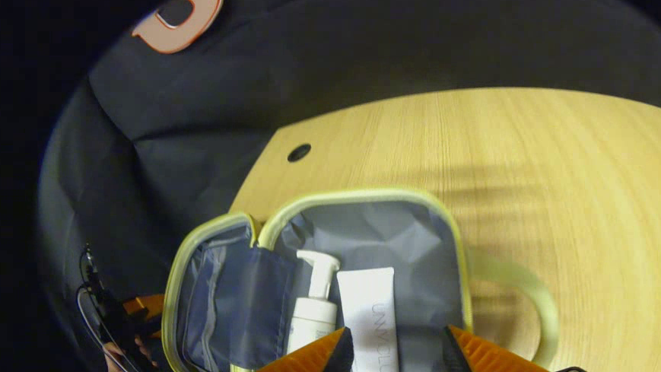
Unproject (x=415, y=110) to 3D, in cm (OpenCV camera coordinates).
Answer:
(13.7, -15.3, 39.0)

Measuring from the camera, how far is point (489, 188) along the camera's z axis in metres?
0.24

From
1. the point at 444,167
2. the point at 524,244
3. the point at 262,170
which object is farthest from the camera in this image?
the point at 262,170

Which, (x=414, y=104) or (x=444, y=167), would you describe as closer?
(x=444, y=167)

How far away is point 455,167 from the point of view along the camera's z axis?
28.0 centimetres

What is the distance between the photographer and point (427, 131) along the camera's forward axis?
345mm

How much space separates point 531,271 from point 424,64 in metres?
0.37

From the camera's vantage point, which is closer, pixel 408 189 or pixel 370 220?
pixel 408 189

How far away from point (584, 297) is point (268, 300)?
317 millimetres

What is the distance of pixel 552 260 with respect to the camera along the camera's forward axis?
152 millimetres

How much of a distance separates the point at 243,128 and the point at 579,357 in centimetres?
72.4

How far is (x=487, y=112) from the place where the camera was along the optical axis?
0.32 m

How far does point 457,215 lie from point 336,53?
1.106 feet

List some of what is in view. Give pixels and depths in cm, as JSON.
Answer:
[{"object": "tube", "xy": [370, 325], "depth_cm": 17.5}, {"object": "suitcase", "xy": [436, 250], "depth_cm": 21.1}]

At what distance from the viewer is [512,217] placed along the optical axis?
20.4 cm

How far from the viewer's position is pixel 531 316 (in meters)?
0.13

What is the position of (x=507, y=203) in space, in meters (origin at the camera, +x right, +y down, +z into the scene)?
(0.190, 0.015, 0.216)

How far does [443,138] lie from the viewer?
321mm
